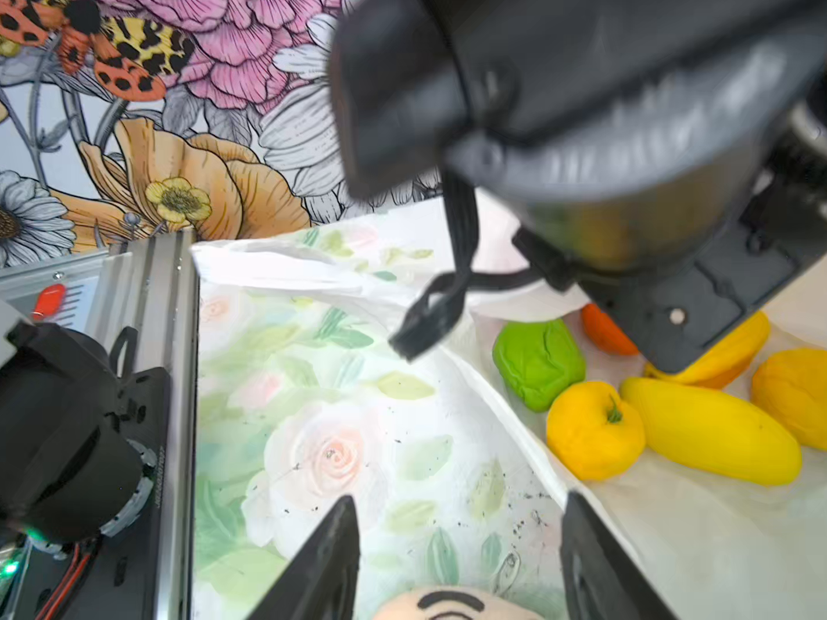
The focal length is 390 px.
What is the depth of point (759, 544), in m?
0.268
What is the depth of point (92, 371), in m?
0.211
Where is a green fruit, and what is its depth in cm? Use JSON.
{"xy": [538, 359], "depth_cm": 29.0}
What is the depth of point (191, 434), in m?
0.318
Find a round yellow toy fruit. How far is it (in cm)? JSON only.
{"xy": [596, 432], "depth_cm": 26.2}
